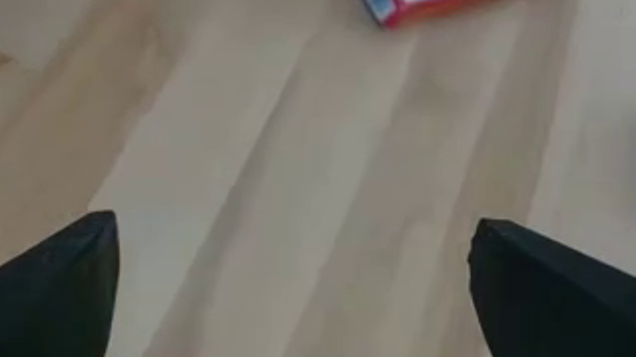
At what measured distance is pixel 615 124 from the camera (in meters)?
0.35

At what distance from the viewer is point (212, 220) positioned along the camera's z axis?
9.93 inches

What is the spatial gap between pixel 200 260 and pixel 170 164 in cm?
3.9

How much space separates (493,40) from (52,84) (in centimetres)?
21.4

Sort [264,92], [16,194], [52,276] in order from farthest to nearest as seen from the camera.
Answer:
1. [264,92]
2. [16,194]
3. [52,276]

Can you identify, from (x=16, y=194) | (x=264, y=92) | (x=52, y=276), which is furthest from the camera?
(x=264, y=92)

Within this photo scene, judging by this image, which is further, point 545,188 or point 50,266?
point 545,188

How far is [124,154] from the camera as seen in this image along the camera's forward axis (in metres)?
0.24

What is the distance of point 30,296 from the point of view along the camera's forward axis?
0.07 metres

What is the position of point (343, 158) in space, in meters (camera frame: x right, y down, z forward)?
(0.010, -0.009, 0.282)

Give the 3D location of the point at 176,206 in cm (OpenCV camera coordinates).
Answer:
(-5.5, 1.1, 24.8)

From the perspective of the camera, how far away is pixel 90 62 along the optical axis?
247 millimetres

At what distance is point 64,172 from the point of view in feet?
0.77

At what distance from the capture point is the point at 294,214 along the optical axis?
266 mm

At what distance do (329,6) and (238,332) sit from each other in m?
0.15

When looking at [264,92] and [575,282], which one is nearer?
[575,282]

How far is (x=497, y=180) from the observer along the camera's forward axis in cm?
31.0

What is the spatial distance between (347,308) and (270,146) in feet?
0.24

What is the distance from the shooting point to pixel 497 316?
0.10 meters

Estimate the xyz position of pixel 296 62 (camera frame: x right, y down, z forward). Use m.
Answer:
(-0.010, -0.051, 0.285)

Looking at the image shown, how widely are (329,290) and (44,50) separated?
14.8 centimetres

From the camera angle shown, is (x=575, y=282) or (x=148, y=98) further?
(x=148, y=98)

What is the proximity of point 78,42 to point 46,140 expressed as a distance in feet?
0.14
